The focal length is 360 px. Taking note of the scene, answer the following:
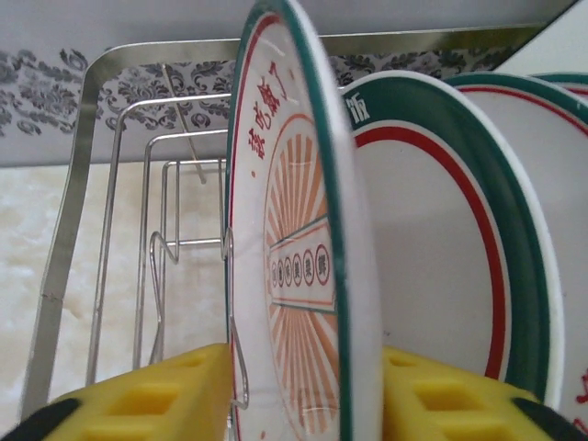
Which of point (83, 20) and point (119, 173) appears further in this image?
point (119, 173)

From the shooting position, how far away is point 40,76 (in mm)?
210

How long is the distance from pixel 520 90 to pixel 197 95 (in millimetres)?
182

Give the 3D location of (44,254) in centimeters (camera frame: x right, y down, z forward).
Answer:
(-18.1, 2.2, 26.0)

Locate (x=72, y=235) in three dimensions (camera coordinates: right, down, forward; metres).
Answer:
(-0.096, 0.005, 0.155)

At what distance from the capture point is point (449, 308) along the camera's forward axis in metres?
0.12

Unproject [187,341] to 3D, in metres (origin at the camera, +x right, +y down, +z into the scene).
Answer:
(-0.071, 0.078, 0.240)

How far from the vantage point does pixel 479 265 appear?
106mm

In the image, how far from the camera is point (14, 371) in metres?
0.23

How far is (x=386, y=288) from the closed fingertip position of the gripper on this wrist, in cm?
6.7

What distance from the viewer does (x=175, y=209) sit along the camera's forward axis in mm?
276

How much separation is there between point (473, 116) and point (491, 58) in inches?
6.45

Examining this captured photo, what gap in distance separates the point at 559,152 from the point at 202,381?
0.13 metres

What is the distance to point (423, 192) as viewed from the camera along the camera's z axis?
13.0 cm

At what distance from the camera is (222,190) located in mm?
281

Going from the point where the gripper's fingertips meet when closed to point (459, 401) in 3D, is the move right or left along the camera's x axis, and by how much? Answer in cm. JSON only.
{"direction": "right", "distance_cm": 3.2}

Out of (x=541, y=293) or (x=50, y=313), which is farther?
(x=50, y=313)

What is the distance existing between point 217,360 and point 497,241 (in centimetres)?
7.8

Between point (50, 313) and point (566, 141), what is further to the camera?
point (50, 313)

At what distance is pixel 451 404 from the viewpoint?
0.07 m

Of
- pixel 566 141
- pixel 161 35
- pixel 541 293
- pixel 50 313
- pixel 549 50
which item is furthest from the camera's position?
pixel 161 35

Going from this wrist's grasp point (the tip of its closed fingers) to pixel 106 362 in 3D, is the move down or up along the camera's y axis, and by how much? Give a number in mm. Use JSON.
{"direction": "down", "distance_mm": 55}

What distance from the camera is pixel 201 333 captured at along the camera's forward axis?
0.795 ft

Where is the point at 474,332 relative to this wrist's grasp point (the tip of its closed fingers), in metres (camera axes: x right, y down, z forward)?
(0.053, -0.003, 0.014)

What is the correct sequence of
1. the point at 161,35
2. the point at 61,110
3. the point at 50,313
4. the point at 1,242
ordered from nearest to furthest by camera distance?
1. the point at 50,313
2. the point at 161,35
3. the point at 61,110
4. the point at 1,242

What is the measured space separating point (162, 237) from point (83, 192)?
10.0cm

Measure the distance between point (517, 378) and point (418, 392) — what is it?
0.04 metres
